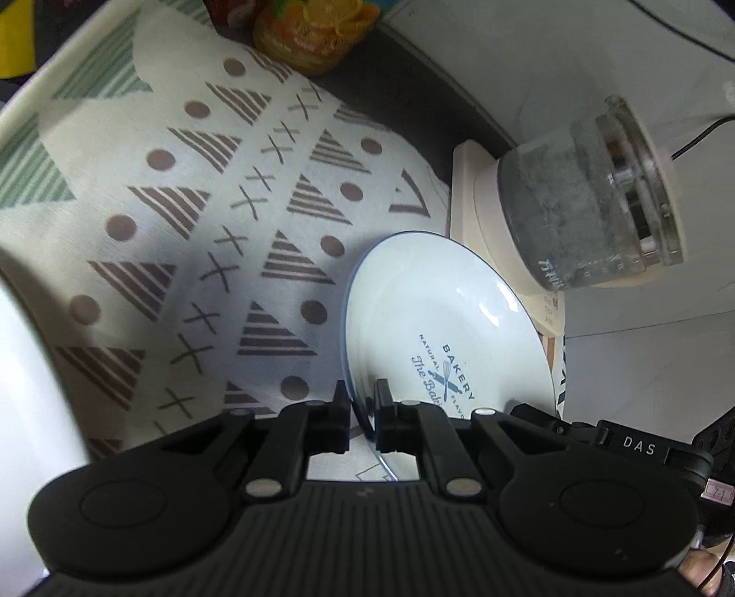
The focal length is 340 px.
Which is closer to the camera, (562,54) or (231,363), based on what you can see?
(231,363)

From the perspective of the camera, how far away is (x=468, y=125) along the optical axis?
0.30m

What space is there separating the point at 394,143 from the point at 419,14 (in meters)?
0.13

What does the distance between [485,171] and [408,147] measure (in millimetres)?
77

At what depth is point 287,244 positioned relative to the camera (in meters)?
0.19

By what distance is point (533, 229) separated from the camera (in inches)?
9.46

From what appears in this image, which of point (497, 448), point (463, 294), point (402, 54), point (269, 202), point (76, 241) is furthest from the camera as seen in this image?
point (402, 54)

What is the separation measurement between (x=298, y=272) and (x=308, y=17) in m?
0.17

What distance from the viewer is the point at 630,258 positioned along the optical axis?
0.670 feet

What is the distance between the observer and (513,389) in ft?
0.71

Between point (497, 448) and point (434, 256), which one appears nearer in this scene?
point (497, 448)

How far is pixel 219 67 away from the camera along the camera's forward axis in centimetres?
17.4

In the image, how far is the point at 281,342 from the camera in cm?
18.1

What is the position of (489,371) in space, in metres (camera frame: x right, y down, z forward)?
(0.084, 0.044, 0.216)

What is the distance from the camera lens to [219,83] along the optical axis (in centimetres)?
17.6

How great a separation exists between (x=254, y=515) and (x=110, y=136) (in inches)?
7.71

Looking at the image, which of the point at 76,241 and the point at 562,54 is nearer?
the point at 76,241

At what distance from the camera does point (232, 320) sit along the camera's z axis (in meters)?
0.17

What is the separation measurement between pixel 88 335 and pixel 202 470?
4.38 inches

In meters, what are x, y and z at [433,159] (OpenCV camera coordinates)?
(0.063, -0.132, 0.283)

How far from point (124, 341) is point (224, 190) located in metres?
0.10

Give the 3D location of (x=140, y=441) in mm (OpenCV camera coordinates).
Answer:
(-103, 62, 125)

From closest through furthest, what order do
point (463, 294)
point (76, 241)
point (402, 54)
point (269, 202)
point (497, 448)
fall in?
point (497, 448) → point (76, 241) → point (269, 202) → point (463, 294) → point (402, 54)
